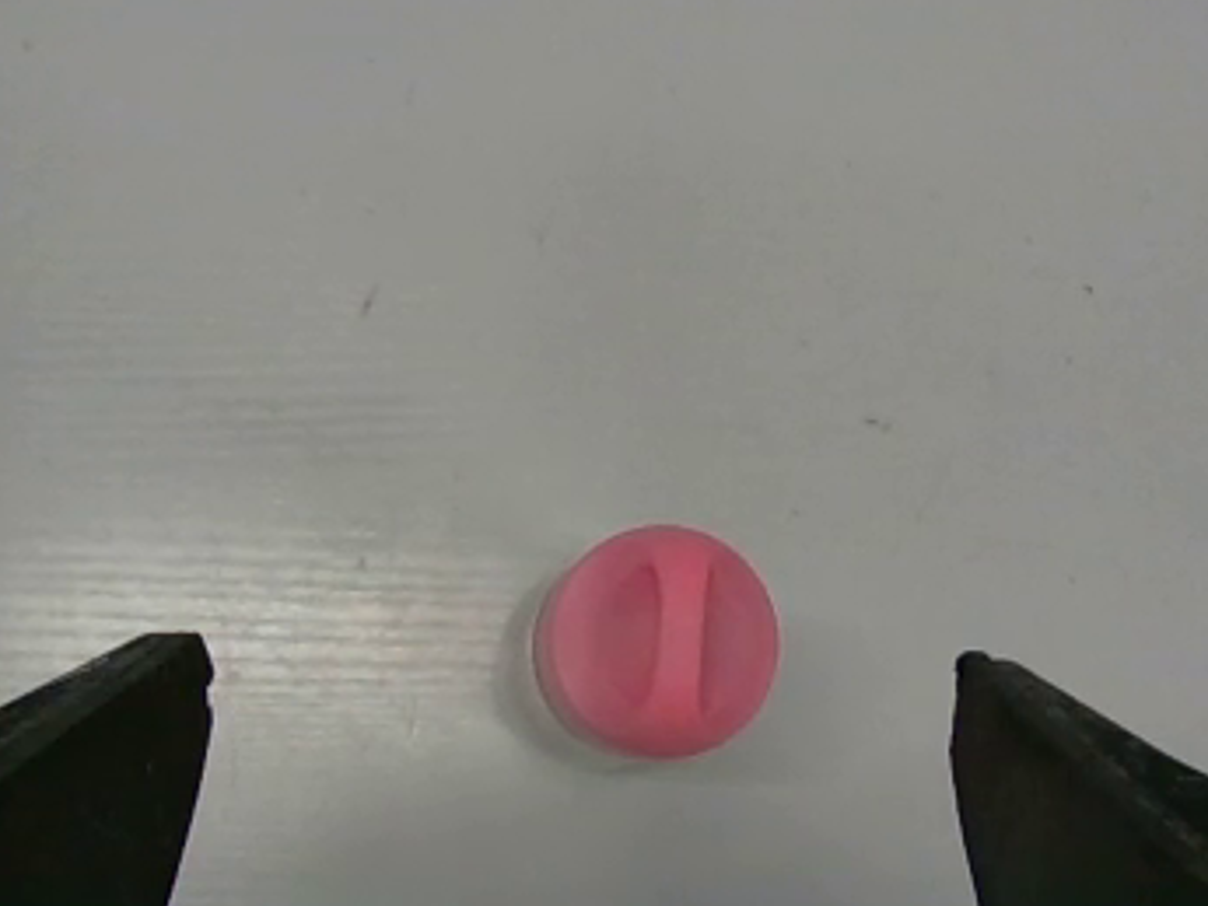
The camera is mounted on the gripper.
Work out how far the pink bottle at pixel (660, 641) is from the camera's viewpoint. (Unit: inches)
9.2
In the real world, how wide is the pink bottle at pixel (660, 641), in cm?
4.3
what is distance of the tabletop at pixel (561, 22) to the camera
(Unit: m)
0.386
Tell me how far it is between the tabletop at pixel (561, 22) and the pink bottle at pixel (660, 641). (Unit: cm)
22.4
